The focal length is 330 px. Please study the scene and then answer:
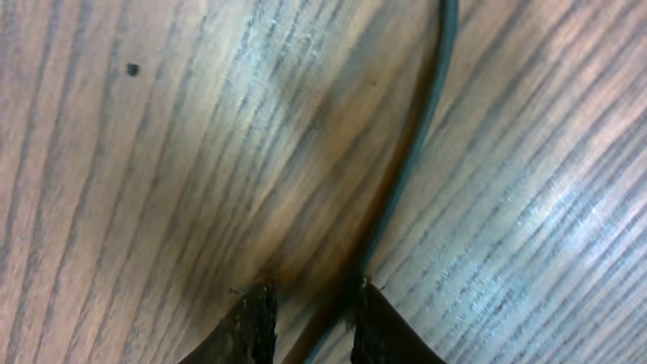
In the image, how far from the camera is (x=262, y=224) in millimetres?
94

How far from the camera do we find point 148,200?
9.4 centimetres

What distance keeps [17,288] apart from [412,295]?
12.6 cm

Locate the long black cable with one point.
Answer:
[423, 127]

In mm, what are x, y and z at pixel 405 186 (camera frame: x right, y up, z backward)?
(23, -2, -88)

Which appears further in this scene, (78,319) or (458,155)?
(78,319)

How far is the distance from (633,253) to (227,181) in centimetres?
11.1

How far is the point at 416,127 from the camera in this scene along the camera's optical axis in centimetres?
8.4

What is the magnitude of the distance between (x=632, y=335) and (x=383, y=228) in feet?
0.256

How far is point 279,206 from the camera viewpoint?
0.302 feet

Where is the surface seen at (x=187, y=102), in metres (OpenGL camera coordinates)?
(-0.035, 0.021, -0.087)

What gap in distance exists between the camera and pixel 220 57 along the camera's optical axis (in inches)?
3.27

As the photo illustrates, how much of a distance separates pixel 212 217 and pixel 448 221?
0.066m

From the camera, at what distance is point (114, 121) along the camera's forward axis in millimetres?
89

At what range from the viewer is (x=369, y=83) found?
8.2 cm

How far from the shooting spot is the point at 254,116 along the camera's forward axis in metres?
0.086
